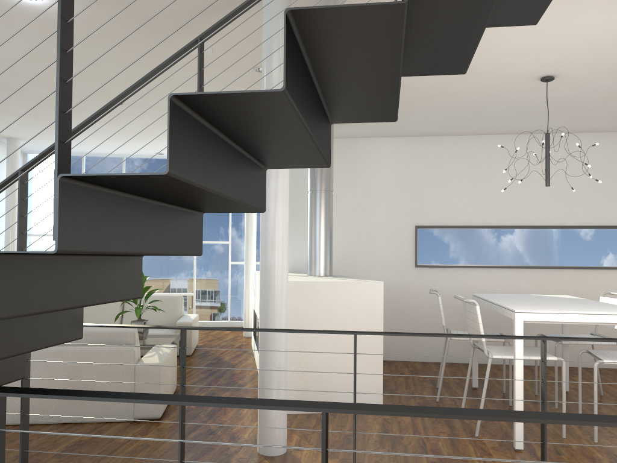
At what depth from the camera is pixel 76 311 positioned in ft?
6.80

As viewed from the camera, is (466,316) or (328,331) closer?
(328,331)

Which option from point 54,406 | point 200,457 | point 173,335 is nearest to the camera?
point 200,457

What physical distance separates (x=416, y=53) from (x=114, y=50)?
265 centimetres

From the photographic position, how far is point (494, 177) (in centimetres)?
514

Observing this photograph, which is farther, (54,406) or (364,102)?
(54,406)

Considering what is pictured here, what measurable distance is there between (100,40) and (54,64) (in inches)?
27.2

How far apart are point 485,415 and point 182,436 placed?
150 cm

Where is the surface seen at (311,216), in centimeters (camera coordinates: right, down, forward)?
(3, -24, 452)

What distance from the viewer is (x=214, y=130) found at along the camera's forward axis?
4.62 feet

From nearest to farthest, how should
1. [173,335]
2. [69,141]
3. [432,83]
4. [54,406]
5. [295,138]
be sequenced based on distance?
[69,141] → [295,138] → [54,406] → [432,83] → [173,335]

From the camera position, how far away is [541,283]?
199 inches

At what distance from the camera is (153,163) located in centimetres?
765

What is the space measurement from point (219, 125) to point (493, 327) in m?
4.37

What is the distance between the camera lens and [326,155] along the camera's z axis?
1.84 m

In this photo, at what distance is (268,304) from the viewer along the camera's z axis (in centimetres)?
269

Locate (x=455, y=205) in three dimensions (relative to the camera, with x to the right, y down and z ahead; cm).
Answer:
(142, -38, 519)

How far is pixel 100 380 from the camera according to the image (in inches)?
125

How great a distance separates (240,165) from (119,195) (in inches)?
15.7

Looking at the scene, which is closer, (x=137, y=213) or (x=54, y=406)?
(x=137, y=213)

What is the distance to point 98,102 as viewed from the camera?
4908mm

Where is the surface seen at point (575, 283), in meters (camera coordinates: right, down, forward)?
(2.50, 0.36, 5.01)

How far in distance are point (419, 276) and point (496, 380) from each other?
124 cm
